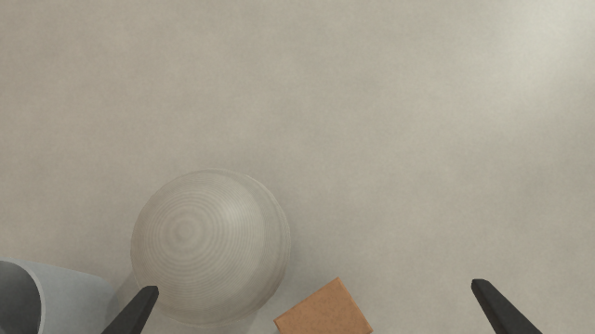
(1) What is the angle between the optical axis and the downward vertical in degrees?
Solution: 20°.
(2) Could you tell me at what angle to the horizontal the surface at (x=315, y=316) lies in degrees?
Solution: 0°.
